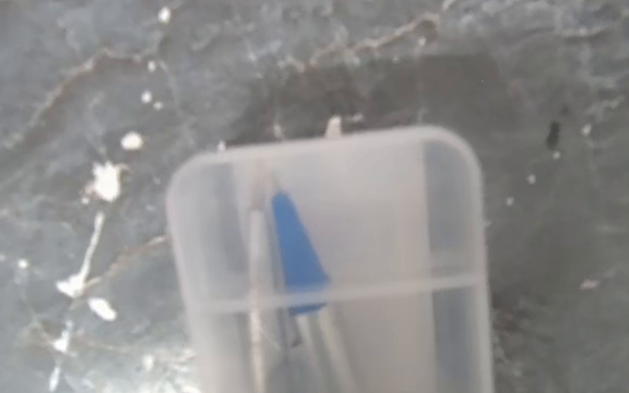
Pixel (168, 265) — depth?
A) 2.8 cm
B) 15.8 cm
C) 8.9 cm
D) 5.0 cm
C
I'm wondering how far pixel (170, 190) is from pixel (302, 69).
2.8 cm
Tell me the distance from the viewpoint to pixel (321, 106).
A) 5.8 cm
B) 8.2 cm
C) 11.6 cm
B
Let me know the depth of pixel (302, 69).
A) 1.2 cm
B) 2.2 cm
C) 4.3 cm
D) 8.2 cm
D
Pixel (589, 86) to pixel (429, 84), how far?
A) 2.5 cm
B) 1.4 cm
A
please estimate depth for pixel (507, 264)
A) 1.8 cm
B) 3.8 cm
C) 8.0 cm
D) 16.5 cm
C
